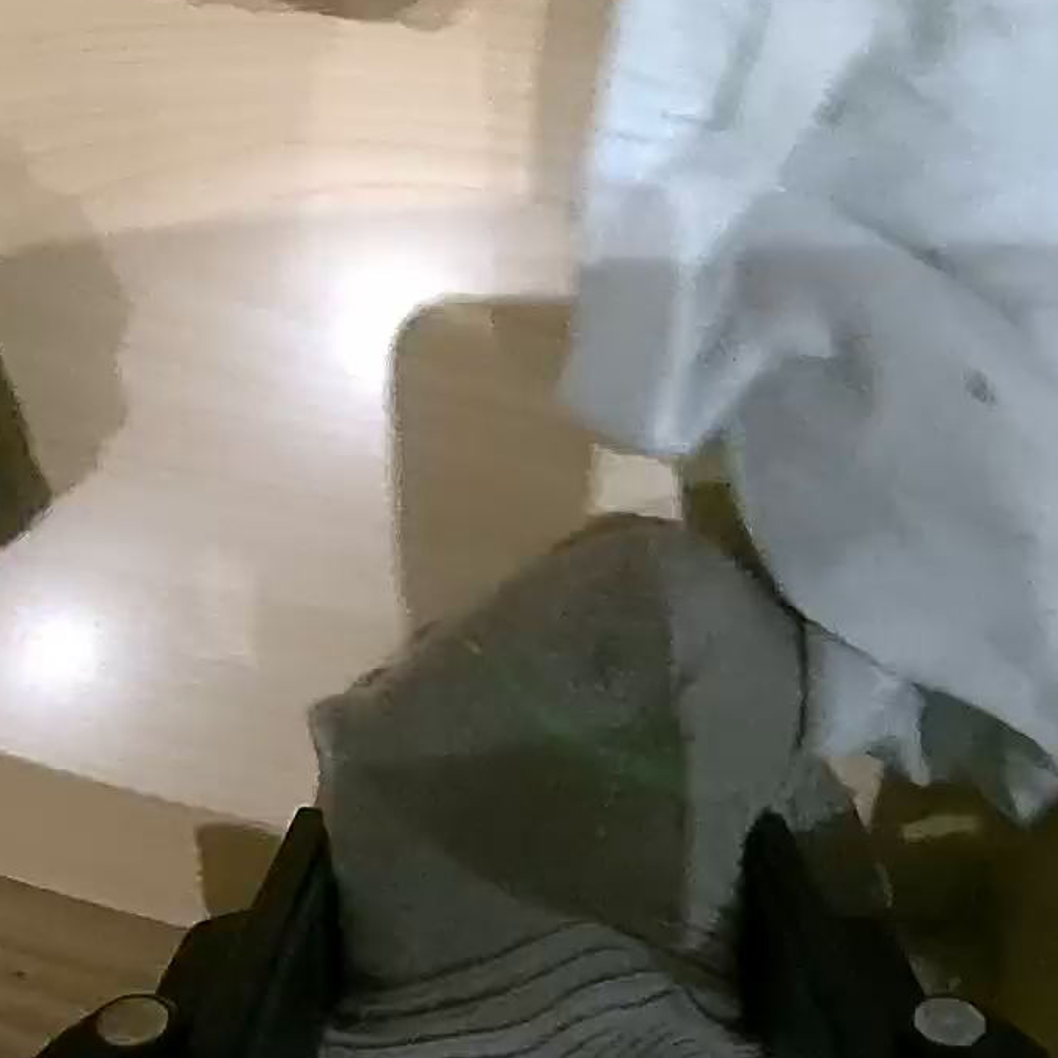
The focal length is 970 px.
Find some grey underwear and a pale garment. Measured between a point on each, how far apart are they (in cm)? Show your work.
Grey underwear: at (562, 768), depth ≈ 10.0 cm
Pale garment: at (923, 281), depth ≈ 8.6 cm
Offset in the image plane ≈ 6.0 cm
Depth offset = 10.0 - 8.6 = 1.4 cm
Straight-line distance = √(offset in the image plane² + depth offset²) = √(6.0² + 1.4²) = 6.2 cm
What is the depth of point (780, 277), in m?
0.09
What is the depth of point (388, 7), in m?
0.13
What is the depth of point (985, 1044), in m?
0.07
